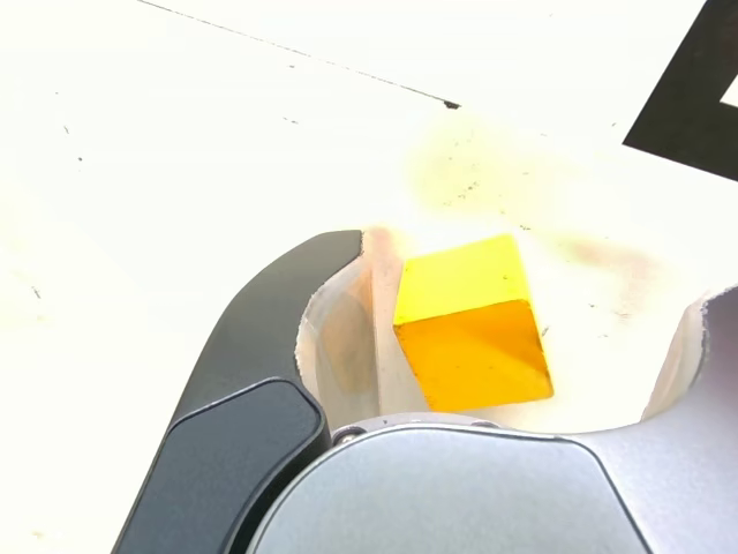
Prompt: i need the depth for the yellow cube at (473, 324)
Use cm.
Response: 13

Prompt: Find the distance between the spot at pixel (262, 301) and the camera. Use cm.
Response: 9

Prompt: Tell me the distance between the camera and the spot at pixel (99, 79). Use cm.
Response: 15

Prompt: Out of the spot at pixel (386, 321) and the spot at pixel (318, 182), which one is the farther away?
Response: spot at pixel (386, 321)

